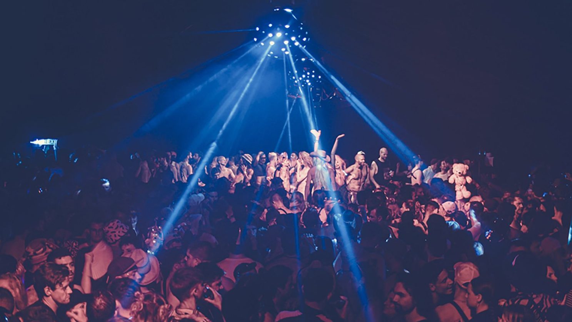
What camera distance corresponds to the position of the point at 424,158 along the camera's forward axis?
12.8m

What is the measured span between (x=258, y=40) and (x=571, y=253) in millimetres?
8930

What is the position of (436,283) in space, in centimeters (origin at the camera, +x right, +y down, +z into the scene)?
(102, 83, 259)

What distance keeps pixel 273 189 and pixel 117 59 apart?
20.9 ft

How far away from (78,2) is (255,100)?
11055mm

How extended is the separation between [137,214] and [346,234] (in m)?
2.28

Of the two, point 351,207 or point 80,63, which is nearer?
point 351,207

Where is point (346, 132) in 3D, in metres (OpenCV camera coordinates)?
(2.40, -1.14, 15.33)

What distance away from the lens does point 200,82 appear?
49.4ft

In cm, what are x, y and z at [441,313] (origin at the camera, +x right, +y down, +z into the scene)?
(105, 103, 257)

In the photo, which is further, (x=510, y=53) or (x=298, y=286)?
(x=510, y=53)

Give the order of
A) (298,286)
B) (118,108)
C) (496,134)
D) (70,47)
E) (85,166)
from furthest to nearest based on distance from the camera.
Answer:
(118,108) > (496,134) > (70,47) > (85,166) > (298,286)

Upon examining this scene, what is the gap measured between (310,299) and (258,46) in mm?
12360

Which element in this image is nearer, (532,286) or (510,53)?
(532,286)

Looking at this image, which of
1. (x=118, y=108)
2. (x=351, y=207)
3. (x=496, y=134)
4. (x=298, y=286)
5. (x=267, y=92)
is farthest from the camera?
(x=267, y=92)

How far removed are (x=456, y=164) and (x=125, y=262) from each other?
6.22m

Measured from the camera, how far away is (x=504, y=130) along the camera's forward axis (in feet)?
32.8

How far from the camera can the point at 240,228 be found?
11.8 feet

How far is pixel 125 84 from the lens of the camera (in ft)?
37.0

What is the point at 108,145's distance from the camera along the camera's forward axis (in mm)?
13648

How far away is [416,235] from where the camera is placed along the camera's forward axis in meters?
3.15

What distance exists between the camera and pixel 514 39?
820cm

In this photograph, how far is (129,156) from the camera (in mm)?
9453
